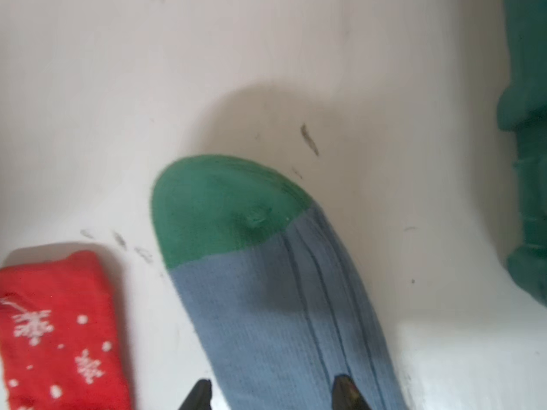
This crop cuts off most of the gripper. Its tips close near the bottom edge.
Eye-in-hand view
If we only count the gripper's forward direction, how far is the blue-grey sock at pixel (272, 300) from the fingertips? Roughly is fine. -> Looks like 0.03m.
